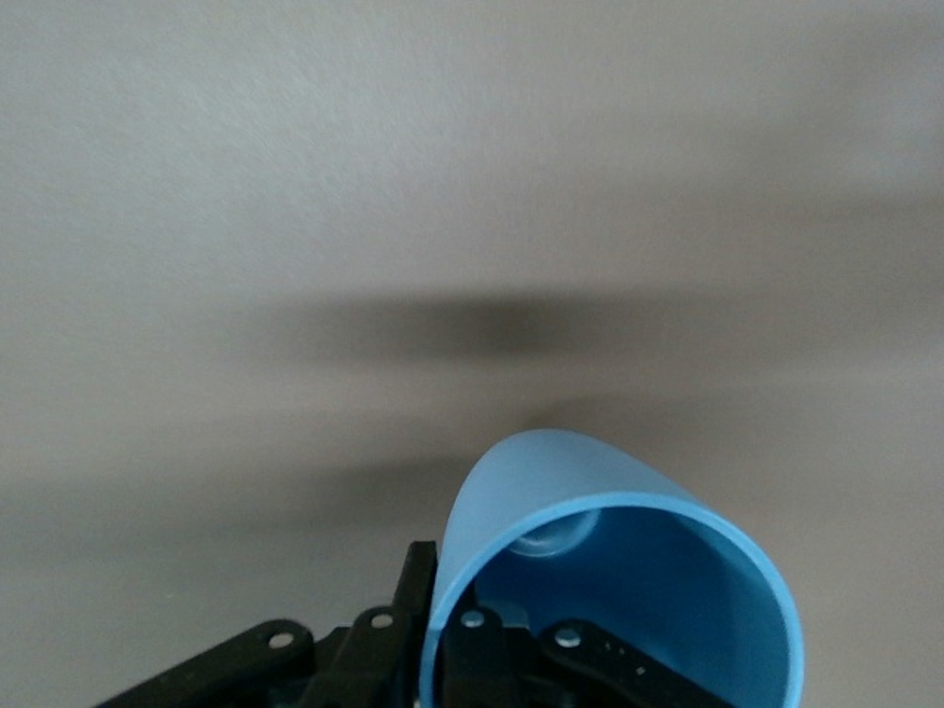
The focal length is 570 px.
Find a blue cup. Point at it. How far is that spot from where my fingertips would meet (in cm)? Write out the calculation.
Where the fingertips would meet: at (440, 576), depth ≈ 16.4 cm
Blue cup: at (565, 530), depth ≈ 23.6 cm
Ahead = object depth − fingertip depth = 23.6 − 16.4 = 7.2 cm
Right of the fingertips ≈ 4.7 cm
Down from the fingertips ≈ 0.8 cm
Distance = √(ahead² + right² + down²) = √(7.2² + 4.7² + 0.8²) = 8.6 cm
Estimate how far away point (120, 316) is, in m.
0.246
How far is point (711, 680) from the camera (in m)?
0.151
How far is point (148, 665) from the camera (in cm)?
28.8
